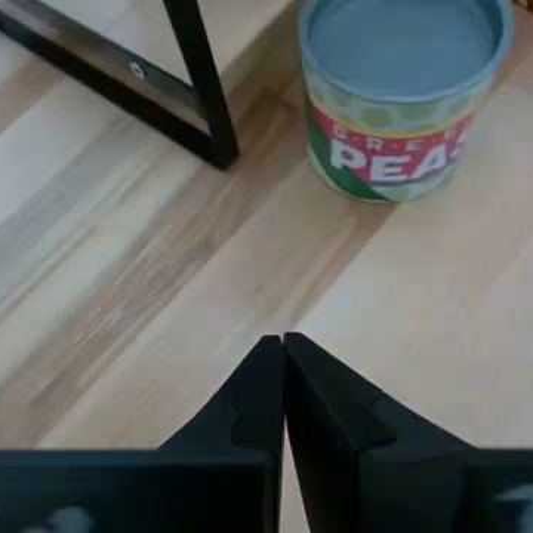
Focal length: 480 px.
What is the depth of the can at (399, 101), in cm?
15.0
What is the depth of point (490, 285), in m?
0.17
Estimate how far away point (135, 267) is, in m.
0.20
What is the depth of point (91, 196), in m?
0.21
